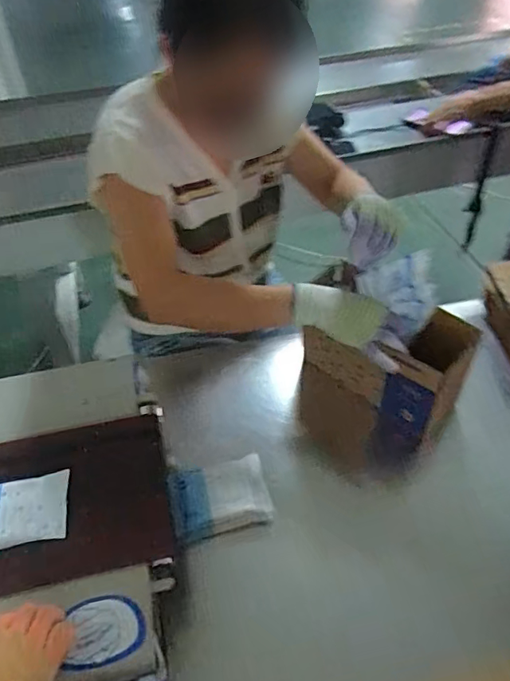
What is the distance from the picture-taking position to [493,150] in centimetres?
128.3

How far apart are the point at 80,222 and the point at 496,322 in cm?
87.1

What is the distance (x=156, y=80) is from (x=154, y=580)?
26.68 inches

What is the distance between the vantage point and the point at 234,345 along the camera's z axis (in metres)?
1.020

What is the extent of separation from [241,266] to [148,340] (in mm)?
237

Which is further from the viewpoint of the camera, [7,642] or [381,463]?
[381,463]

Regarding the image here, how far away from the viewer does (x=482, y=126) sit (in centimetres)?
117.9

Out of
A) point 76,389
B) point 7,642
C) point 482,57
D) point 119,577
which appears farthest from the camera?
point 482,57

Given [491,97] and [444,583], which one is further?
[491,97]

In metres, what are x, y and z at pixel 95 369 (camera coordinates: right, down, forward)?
(-0.249, 0.043, 0.801)

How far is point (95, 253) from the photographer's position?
122.2 cm

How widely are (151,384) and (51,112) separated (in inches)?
33.06

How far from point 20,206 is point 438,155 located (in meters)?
1.000

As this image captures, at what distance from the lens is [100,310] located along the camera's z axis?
2.054m

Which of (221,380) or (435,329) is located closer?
(435,329)

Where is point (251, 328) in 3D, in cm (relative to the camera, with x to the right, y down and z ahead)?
(-0.6, -2.1, 76.7)

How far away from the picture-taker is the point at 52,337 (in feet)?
4.951

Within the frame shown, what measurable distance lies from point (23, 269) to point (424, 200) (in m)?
1.077

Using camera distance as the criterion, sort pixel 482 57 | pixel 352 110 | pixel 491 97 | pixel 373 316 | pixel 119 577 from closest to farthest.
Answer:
pixel 119 577, pixel 373 316, pixel 491 97, pixel 352 110, pixel 482 57

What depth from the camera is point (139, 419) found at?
752 mm

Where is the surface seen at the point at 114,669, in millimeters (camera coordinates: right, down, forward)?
(-144, 332, 558)

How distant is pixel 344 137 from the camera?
4.214 feet

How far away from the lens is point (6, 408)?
0.769 metres
